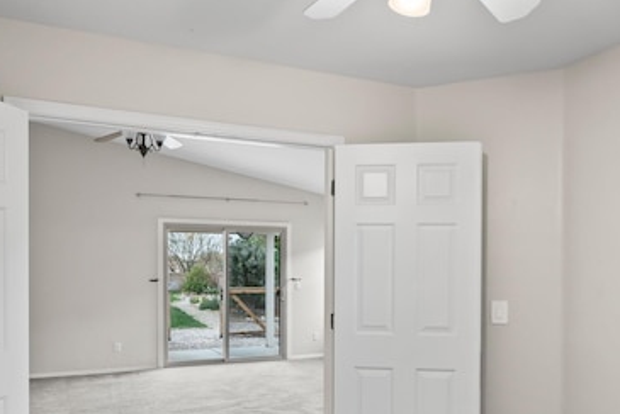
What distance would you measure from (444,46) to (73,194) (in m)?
5.54

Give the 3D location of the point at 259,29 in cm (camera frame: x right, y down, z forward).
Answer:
(-23, -80, 260)

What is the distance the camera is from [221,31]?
103 inches

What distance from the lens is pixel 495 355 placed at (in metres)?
3.02

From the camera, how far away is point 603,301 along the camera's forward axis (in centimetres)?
271

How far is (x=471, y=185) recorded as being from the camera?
2905 millimetres

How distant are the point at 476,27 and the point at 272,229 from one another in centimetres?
580

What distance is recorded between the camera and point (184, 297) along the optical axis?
296 inches

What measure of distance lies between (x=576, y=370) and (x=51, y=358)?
5930mm

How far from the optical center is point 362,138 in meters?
3.22

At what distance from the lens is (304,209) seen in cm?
831

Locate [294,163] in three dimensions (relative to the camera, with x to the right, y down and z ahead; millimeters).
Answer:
(-185, -494, 6631)

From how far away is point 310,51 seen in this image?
2.85m

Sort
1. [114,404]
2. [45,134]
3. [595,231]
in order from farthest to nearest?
[45,134] > [114,404] > [595,231]

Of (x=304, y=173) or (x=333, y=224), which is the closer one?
(x=333, y=224)

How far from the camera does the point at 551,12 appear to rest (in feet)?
7.87

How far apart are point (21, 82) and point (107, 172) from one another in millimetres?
4824

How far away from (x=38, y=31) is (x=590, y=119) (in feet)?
8.80

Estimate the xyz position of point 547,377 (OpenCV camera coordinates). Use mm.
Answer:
(1297, 935, 2912)

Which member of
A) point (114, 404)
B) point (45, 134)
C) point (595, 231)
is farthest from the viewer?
point (45, 134)

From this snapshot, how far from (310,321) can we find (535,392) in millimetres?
5421

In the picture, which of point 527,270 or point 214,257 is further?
point 214,257

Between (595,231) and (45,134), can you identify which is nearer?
(595,231)
